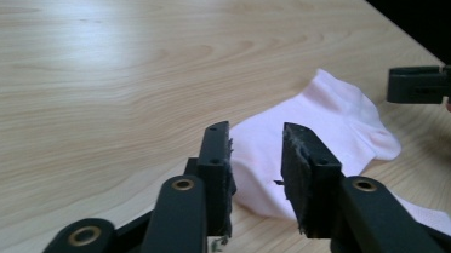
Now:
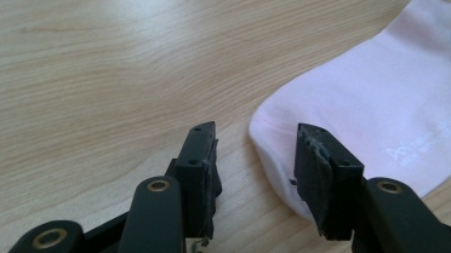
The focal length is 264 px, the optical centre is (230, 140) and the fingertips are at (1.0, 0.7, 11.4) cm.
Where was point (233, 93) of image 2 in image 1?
[196, 131]
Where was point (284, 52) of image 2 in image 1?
[233, 104]
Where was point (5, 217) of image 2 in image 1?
[2, 221]
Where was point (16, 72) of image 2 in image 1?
[11, 99]
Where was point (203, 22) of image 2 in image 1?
[172, 76]
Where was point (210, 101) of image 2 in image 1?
[179, 135]
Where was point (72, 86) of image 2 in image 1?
[63, 116]
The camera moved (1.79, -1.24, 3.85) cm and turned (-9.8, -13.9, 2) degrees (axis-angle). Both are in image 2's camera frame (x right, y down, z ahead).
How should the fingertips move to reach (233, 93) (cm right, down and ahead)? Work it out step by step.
In image 1: (196, 131)
Lens distortion: small
Without the rotation = (196, 131) rotated by (9.8, 13.9, -2) degrees = (259, 85)
Disparity in x = 259 - 233 = 26 px
Pixels from centre = 259 - 230 = 29 px
Depth = (focal length × move right - pixels from centre × move ahead) / disparity = (264 × 1.79 - 29 × 3.85) / 26 = (472.56 - 111.65) / 26 = 360.91 / 26 = 13.9 cm
Right of the camera = (x - centre x) × depth / focal length = (233 - 230) × 13.9 / 264 = 0.2 cm
Down from the camera = (y - centre y) × depth / focal length = (93 - 140) × 13.9 / 264 = -2.5 cm
Offset = (right, down, depth) - fingertips = (0.2, -2.5, 13.9) - (1.0, 0.7, 11.4) = (-0.8, -3.2, 2.5) cm
Is that point where the fingertips would close? no
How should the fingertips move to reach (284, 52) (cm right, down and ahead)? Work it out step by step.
In image 1: (233, 104)
Lens distortion: small
Without the rotation = (233, 104) rotated by (9.8, 13.9, -2) degrees = (298, 53)
Disparity in x = 298 - 284 = 14 px
Pixels from centre = 298 - 230 = 68 px
Depth = (focal length × move right - pixels from centre × move ahead) / disparity = (264 × 1.79 - 68 × 3.85) / 14 = (472.56 - 261.8) / 14 = 210.76 / 14 = 15.1 cm
Right of the camera = (x - centre x) × depth / focal length = (284 - 230) × 15.1 / 264 = 3.1 cm
Down from the camera = (y - centre y) × depth / focal length = (52 - 140) × 15.1 / 264 = -5.0 cm
Offset = (right, down, depth) - fingertips = (3.1, -5.0, 15.1) - (1.0, 0.7, 11.4) = (2.1, -5.7, 3.7) cm
Is that point where the fingertips would close? no
